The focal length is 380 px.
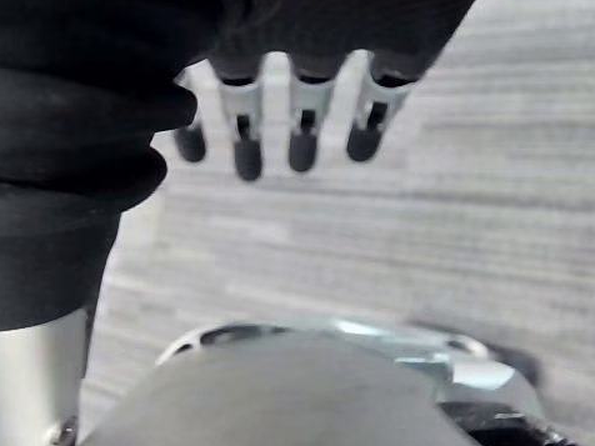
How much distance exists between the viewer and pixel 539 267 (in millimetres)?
509

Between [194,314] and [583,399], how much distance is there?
564mm

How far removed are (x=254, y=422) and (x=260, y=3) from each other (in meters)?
0.10

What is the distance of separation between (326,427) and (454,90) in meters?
0.61

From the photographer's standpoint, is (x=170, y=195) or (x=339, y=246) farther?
(x=170, y=195)

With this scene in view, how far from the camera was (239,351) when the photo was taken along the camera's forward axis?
0.470 ft

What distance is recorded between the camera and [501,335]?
1.661 ft

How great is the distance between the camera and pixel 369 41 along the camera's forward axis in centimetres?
9.8

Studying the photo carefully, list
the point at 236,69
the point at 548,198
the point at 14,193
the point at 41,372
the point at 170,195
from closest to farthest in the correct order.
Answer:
1. the point at 14,193
2. the point at 41,372
3. the point at 236,69
4. the point at 548,198
5. the point at 170,195

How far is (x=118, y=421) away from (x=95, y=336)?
73.0cm

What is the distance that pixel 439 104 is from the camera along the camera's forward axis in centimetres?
60.7

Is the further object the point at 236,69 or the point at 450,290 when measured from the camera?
the point at 450,290

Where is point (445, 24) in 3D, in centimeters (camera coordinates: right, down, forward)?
(3.6, -4.8, 9.4)

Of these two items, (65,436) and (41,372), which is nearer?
(41,372)

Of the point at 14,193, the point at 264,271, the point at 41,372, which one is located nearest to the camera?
the point at 14,193

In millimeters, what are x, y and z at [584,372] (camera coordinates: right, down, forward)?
(343, 179, 468)

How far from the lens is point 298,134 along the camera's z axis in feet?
0.65

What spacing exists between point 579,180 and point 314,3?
57.3cm

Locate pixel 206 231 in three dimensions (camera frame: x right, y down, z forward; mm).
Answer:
(-169, 15, 703)

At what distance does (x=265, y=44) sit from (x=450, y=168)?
0.54 m

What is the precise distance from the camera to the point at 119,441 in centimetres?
10.8

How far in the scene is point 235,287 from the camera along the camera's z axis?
65.6cm

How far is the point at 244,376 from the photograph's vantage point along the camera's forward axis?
0.12 metres
